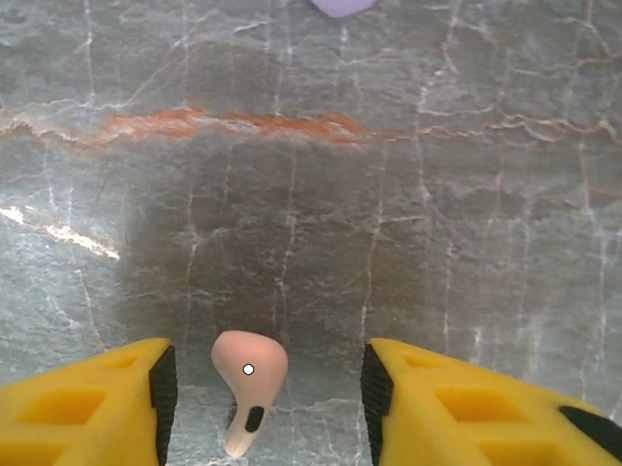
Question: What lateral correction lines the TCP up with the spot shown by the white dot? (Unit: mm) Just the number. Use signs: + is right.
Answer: -4

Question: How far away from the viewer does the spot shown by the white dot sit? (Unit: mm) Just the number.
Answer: 91

